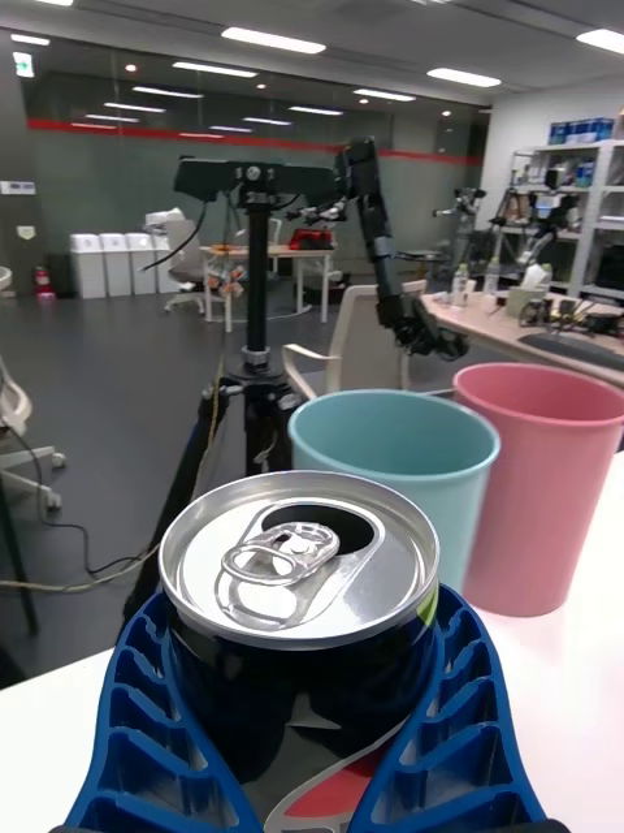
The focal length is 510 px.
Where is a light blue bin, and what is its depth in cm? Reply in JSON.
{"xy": [445, 461], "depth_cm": 45.7}
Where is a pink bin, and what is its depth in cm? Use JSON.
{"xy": [558, 449], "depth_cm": 43.2}
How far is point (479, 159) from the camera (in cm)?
797.1
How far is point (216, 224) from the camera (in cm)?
673.5
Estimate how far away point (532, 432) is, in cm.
43.3
